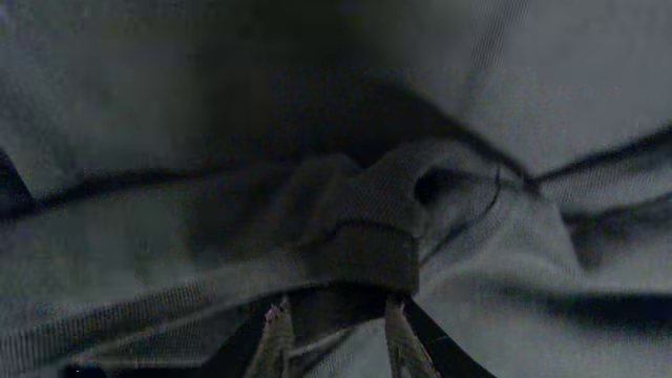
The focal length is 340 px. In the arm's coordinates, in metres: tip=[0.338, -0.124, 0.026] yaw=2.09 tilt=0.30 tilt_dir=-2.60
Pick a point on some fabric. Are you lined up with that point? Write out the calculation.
Fabric: at (366, 247)
Going straight down, the gripper lands at: (335, 287)
Gap right in the image ≈ 0.010 m
Gap up in the image ≈ 0.015 m
Image right, in the arm's axes = (cos(yaw), sin(yaw)) = (cos(2.09), sin(2.09)) = (-0.496, 0.868)
Image up, in the arm's axes = (-sin(yaw), cos(yaw)) = (-0.868, -0.496)
Move = gap right * image right + gap up * image up = 0.010 * (-0.496, 0.868) + 0.015 * (-0.868, -0.496) = (-0.018, 0.001) m
New position = tip + move = (0.338, -0.124) + (-0.018, 0.001) = (0.320, -0.123) m
Distance to move = sqrt((-0.018)^2 + 0.001^2) = 0.018 m
Lined up (within 0.02 m)? 0.018 < 0.02, so yes
